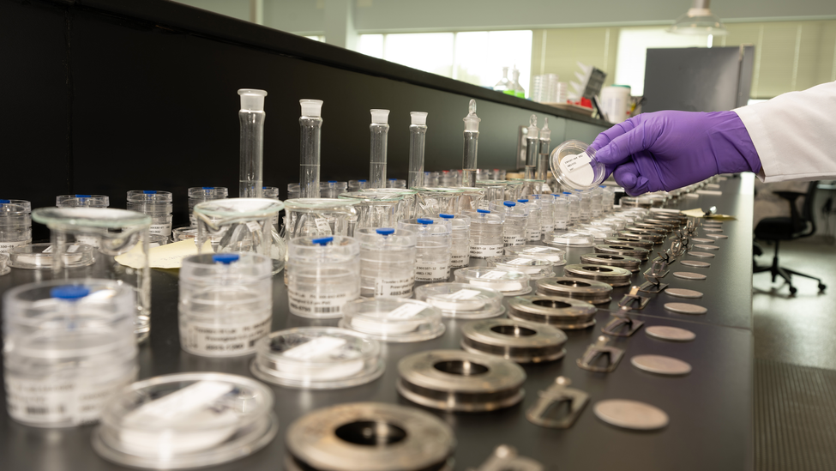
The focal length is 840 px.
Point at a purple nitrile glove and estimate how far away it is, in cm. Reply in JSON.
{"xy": [675, 150], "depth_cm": 73.6}
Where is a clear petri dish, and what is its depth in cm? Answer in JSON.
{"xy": [185, 422], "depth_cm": 28.1}
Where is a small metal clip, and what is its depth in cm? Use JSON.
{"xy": [556, 401], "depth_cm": 33.0}
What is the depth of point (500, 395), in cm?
32.0
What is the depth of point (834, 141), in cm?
71.0
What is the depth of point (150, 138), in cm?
67.2
